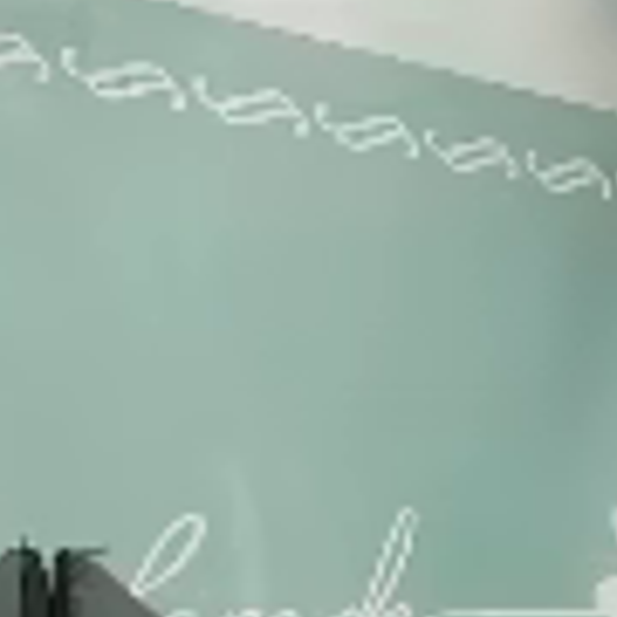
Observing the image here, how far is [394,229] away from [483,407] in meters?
0.054

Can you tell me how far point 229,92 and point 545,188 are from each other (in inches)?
4.08

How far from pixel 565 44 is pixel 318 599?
0.520ft

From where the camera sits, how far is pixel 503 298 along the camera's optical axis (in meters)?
0.428

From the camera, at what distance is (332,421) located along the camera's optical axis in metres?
0.392

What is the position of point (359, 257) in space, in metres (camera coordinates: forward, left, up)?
(0.396, -0.012, 0.012)

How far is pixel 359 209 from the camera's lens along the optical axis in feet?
1.300

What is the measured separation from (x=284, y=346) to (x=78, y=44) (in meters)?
0.086

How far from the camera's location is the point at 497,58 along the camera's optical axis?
425 millimetres

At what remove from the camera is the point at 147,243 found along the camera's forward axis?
357mm

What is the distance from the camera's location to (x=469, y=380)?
42.1 cm

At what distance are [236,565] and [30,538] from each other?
5.5 centimetres

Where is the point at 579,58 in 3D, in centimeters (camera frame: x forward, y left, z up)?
(44.4, -6.9, 6.5)

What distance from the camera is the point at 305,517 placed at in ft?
1.270

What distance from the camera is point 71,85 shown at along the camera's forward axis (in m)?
0.344

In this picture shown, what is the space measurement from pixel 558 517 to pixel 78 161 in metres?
0.172

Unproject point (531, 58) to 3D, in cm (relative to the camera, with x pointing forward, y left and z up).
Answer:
(43.2, -5.6, 6.3)

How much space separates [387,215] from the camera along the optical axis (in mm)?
402
